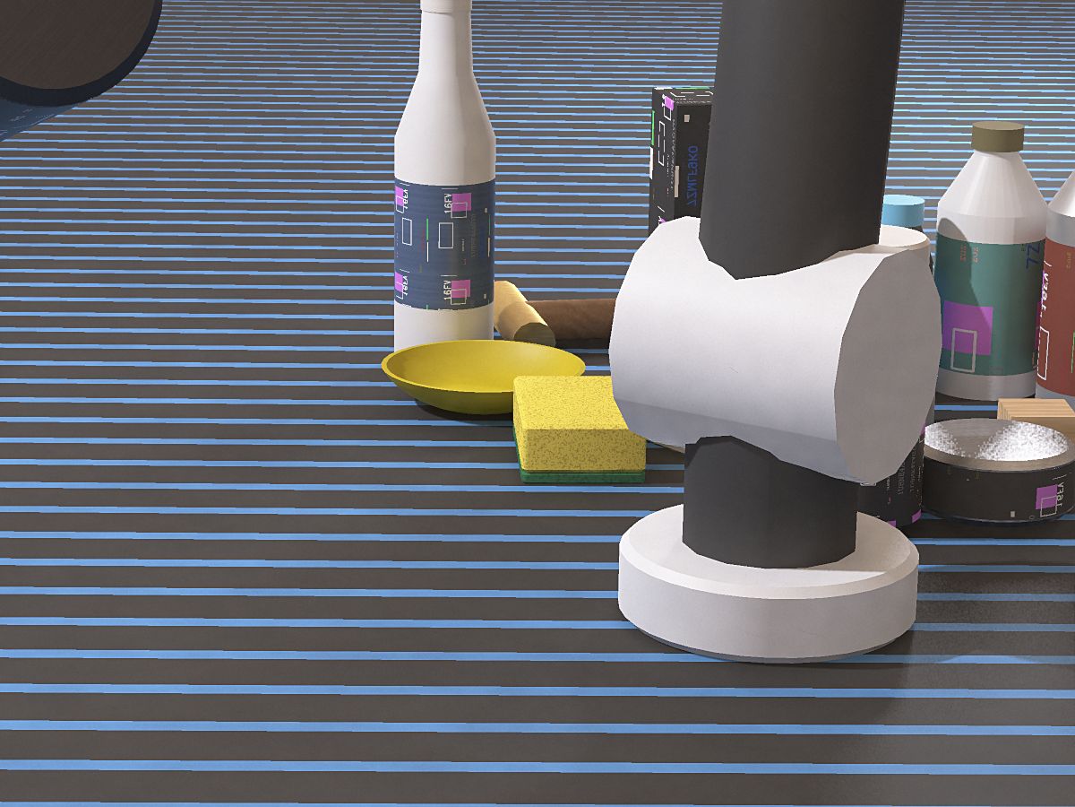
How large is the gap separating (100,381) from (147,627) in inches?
16.57

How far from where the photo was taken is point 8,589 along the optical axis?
130.1 cm

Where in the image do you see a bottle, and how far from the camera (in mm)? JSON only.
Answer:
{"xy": [991, 270], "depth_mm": 1624}

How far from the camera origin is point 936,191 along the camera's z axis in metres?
2.25

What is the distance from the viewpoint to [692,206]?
1630 mm

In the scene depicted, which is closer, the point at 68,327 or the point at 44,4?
the point at 44,4

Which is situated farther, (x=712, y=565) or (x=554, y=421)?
(x=554, y=421)

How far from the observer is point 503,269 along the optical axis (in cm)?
195.3

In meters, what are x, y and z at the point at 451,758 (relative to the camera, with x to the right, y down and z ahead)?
(-0.034, 0.141, 1.118)

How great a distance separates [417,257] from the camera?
1664 mm

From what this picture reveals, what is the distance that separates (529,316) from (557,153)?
0.68 m

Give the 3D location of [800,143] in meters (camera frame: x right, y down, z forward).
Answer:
(0.112, -0.111, 1.200)

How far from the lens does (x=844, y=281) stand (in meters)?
1.19

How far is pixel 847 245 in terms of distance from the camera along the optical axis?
121.4cm

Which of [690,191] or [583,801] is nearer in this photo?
[583,801]

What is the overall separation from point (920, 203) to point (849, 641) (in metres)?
0.45

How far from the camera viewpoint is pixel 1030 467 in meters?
1.41

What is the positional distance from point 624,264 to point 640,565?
74.6 centimetres
